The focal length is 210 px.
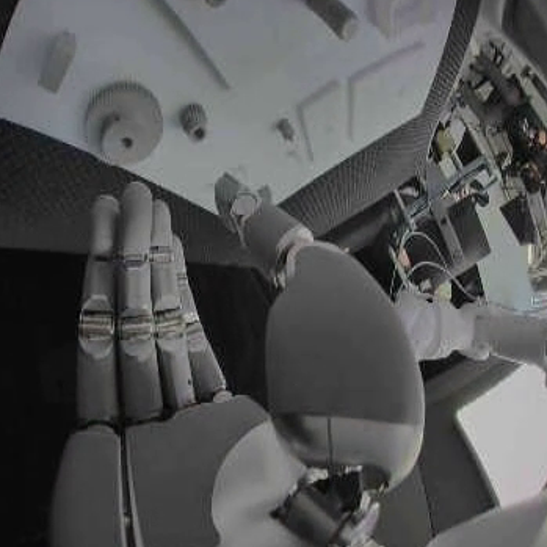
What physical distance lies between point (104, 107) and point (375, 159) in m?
0.461

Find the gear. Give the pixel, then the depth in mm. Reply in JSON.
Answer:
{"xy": [119, 121], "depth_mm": 102}

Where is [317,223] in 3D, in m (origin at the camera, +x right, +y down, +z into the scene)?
(0.134, -0.120, 0.632)

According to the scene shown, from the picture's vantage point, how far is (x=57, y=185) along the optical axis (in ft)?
0.384

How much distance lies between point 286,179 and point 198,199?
0.139m

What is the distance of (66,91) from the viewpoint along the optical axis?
0.231 ft

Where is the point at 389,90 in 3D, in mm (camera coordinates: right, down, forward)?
(157, -185, 218)

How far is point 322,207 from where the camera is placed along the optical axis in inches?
20.70

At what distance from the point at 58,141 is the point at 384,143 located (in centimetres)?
47.7

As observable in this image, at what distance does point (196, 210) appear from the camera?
0.287m

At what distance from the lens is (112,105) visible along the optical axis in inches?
3.83

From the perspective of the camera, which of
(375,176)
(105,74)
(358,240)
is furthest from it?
(358,240)

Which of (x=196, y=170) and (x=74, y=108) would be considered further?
(x=196, y=170)

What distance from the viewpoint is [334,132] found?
25.6 cm

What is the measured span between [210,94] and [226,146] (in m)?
0.061

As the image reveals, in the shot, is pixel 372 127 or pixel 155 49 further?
pixel 372 127

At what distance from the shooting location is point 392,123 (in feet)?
0.956

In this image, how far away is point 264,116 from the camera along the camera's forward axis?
0.192m
